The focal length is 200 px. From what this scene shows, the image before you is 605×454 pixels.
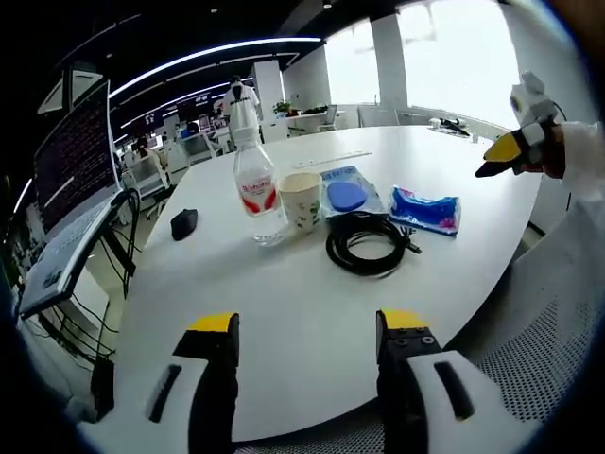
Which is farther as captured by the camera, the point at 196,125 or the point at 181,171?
the point at 181,171

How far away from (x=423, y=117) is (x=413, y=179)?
95.78 inches

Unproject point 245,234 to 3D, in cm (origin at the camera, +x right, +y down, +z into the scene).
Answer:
(-11.1, 1.5, 34.2)

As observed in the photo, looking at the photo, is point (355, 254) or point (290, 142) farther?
point (290, 142)

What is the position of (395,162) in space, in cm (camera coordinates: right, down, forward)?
(28.2, -20.4, 57.5)

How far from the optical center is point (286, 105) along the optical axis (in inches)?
131.38

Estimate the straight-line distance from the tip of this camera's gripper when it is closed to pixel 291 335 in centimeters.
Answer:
8.6

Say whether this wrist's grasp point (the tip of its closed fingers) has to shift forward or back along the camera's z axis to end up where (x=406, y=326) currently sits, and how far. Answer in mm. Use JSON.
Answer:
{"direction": "back", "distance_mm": 40}

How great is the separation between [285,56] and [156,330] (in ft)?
22.085

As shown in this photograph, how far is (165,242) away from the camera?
352mm

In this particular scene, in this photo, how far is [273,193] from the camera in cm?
26.4

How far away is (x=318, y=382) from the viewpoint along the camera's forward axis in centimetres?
13.7

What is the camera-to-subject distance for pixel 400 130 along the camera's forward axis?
1122 millimetres

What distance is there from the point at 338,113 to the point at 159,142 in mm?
3356

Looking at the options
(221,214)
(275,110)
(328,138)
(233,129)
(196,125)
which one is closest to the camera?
(221,214)

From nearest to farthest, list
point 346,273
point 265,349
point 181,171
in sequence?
point 265,349 < point 346,273 < point 181,171

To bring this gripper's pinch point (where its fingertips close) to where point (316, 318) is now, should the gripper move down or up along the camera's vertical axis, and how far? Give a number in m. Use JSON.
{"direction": "down", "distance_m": 0.049}

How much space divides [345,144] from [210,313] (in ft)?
2.725

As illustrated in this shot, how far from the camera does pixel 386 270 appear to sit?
0.764 ft

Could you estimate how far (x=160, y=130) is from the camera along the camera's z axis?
2.404m

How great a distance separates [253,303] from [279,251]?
9.5cm

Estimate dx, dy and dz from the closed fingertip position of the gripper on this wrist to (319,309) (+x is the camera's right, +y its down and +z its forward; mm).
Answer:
(16, 42, 81)

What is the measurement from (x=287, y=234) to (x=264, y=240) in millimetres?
44

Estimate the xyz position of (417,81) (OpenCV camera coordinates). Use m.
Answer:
(1.587, -2.085, 1.996)

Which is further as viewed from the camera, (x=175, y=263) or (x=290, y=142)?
(x=290, y=142)

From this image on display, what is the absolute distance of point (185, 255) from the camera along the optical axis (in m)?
0.309

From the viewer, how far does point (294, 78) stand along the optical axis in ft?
16.924
